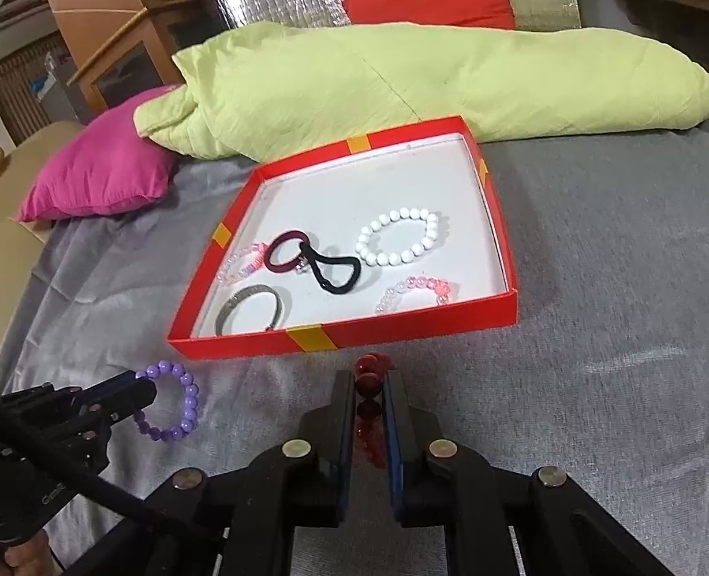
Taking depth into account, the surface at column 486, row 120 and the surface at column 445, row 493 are 384 millimetres apart.
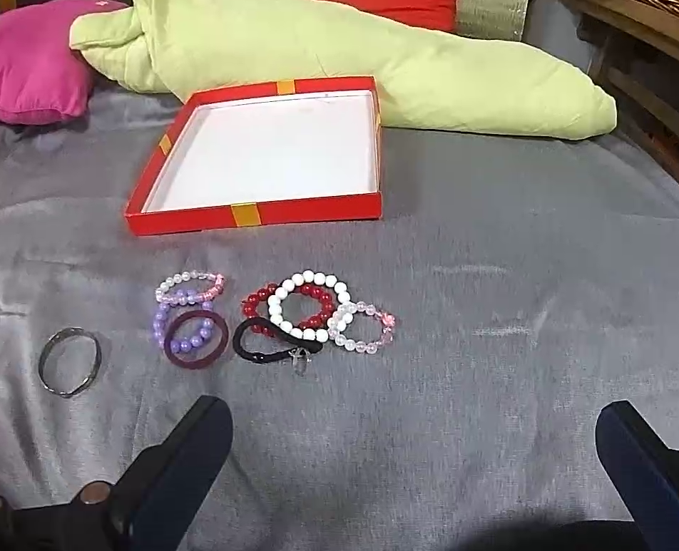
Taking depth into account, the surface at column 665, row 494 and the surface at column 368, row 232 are 357 millimetres apart.
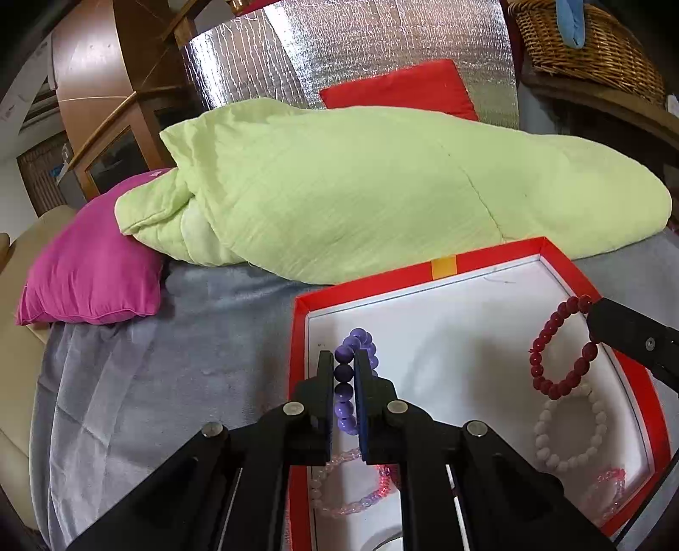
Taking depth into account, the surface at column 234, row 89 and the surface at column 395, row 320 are 822 millimetres apart.
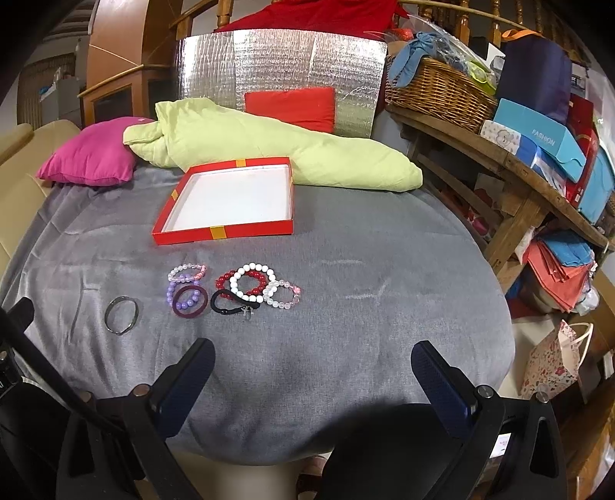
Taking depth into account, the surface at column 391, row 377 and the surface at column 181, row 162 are 648 millimetres apart.
